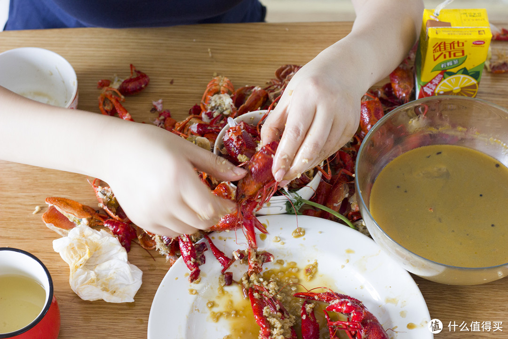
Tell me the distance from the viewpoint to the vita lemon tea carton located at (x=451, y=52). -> 0.560 metres
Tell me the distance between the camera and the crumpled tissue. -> 0.521 metres
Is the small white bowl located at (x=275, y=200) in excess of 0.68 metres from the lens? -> no
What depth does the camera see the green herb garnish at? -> 0.530 metres
